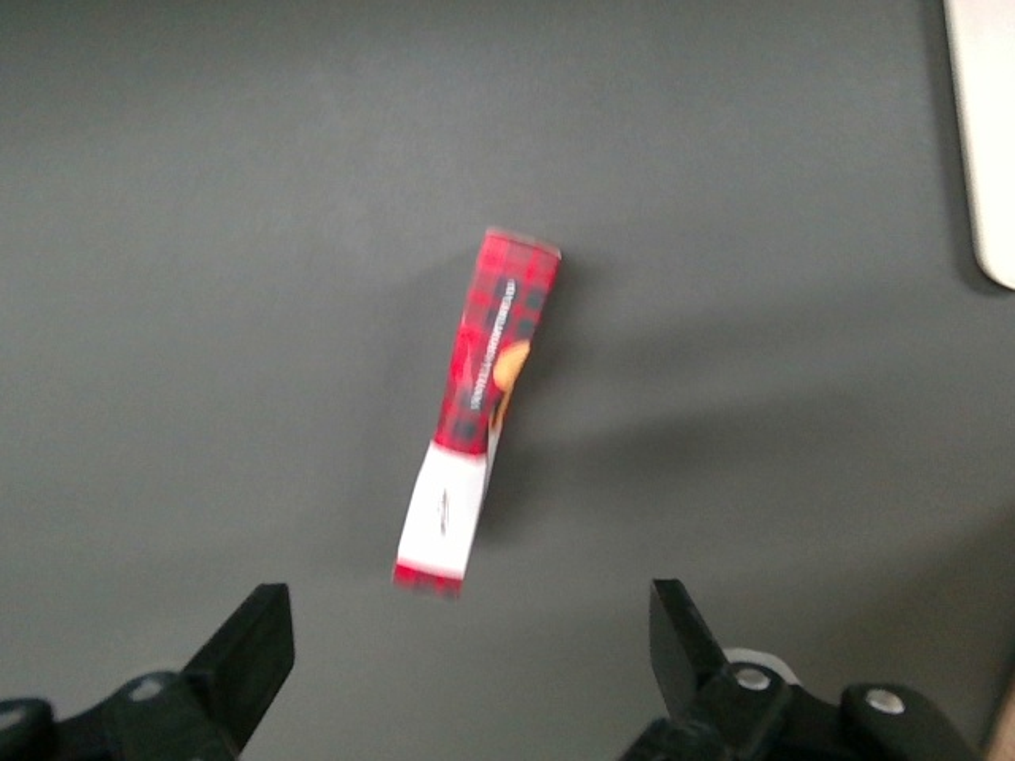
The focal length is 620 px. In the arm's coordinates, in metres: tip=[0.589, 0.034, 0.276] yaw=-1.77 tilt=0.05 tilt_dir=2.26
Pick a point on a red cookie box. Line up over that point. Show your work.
Red cookie box: at (484, 405)
Going straight down, the gripper lands at: (499, 412)
Offset right in the image ~ -0.008 m
Offset up in the image ~ 0.005 m
Image right, in the arm's axes = (cos(yaw), sin(yaw)) = (cos(-1.77), sin(-1.77)) = (-0.198, -0.980)
Image up, in the arm's axes = (-sin(yaw), cos(yaw)) = (0.980, -0.198)
Move = offset right * image right + offset up * image up = -0.008 * (-0.198, -0.980) + 0.005 * (0.980, -0.198) = (0.006, 0.007) m
New position = tip + move = (0.589, 0.034) + (0.006, 0.007) = (0.595, 0.041) m
Length of the move = sqrt(0.006**2 + 0.007**2) = 0.009 m
Lined up to begin with (within 0.02 m)? 0.009 < 0.02, so yes
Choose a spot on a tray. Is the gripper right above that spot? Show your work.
Tray: at (992, 157)
Going straight down, the gripper lands at: (499, 412)
Offset right in the image ~ 0.309 m
Offset up in the image ~ 0.145 m
Image right, in the arm's axes = (cos(yaw), sin(yaw)) = (cos(-1.77), sin(-1.77)) = (-0.198, -0.980)
Image up, in the arm's axes = (-sin(yaw), cos(yaw)) = (0.980, -0.198)
Move = offset right * image right + offset up * image up = 0.309 * (-0.198, -0.980) + 0.145 * (0.980, -0.198) = (0.081, -0.332) m
New position = tip + move = (0.589, 0.034) + (0.081, -0.332) = (0.670, -0.298) m
Length of the move = sqrt(0.081**2 + (-0.332)**2) = 0.342 m
Lined up (within 0.02 m)? 0.342 >= 0.02, so no
